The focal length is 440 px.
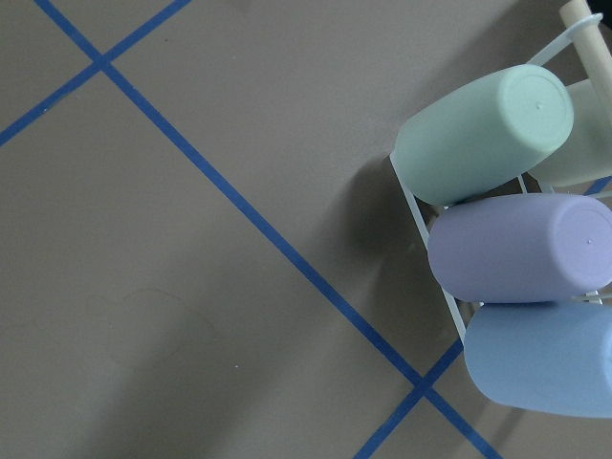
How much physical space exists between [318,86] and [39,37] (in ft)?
0.83

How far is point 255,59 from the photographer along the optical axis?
16.04 inches

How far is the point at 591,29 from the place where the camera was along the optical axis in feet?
0.81

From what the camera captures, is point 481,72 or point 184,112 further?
point 481,72

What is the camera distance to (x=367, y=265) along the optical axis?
1.264ft

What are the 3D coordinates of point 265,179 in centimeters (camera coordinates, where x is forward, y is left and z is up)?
(38.9, 3.6, 4.3)

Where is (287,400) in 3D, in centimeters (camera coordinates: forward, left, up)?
(36.0, 1.5, -14.1)

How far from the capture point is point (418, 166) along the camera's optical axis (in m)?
0.32

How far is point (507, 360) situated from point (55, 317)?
0.34 m

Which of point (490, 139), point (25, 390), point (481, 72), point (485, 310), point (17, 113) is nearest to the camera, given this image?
point (490, 139)

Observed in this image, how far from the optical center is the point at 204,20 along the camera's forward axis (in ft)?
1.34

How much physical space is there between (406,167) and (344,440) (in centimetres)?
22.4

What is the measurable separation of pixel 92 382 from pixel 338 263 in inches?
8.68

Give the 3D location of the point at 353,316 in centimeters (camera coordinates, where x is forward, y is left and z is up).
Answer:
(37.7, -4.0, -7.5)

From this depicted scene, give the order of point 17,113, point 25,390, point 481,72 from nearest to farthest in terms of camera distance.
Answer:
point 25,390 < point 17,113 < point 481,72

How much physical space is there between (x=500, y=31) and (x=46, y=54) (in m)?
0.43

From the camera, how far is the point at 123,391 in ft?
1.15

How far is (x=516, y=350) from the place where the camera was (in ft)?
0.91

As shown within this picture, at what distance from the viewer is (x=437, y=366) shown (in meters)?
0.38

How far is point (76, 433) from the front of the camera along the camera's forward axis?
0.34 meters

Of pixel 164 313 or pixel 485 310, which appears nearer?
pixel 485 310

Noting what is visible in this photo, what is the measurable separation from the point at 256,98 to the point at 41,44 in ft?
0.64
